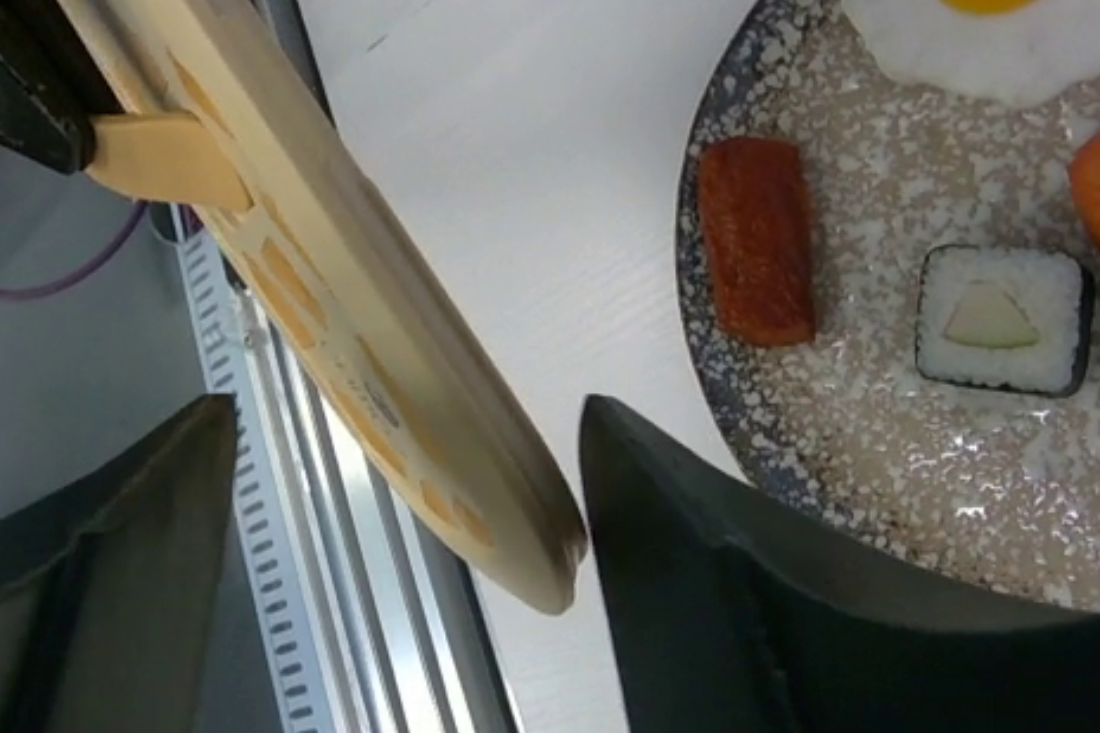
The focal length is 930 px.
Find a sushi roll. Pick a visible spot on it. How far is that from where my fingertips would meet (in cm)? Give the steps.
Where the fingertips would meet: at (405, 411), depth ~ 14.9 cm
Sushi roll: at (1006, 314), depth ~ 26.0 cm
Forward = object depth - fingertip depth = 26.0 - 14.9 = 11.1 cm
Right of the fingertips ~ 16.8 cm
Down from the fingertips ~ -1.3 cm
Distance = sqrt(forward**2 + right**2 + down**2) = sqrt(11.1**2 + 16.8**2 + (-1.3)**2) = 20.2 cm
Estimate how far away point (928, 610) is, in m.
0.06
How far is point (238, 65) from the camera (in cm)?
11.7
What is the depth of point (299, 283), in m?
0.15
